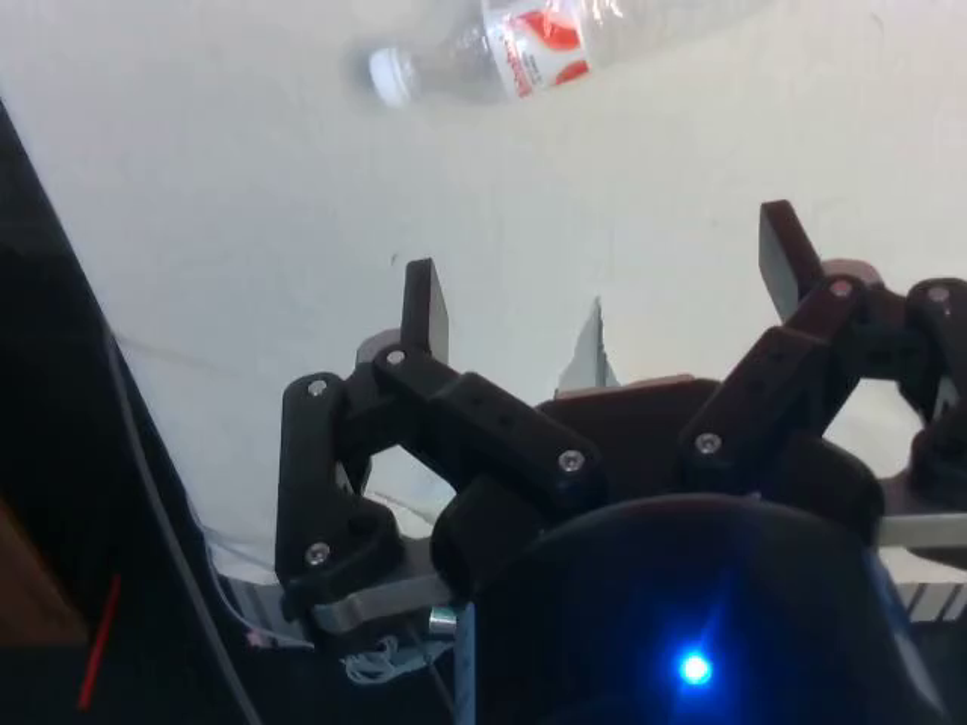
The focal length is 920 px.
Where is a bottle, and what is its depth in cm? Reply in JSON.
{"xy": [515, 49], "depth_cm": 48.7}
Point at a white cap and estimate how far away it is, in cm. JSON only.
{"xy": [387, 74], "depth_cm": 51.9}
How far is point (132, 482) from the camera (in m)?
1.225
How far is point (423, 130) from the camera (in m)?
0.594
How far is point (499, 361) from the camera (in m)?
0.744
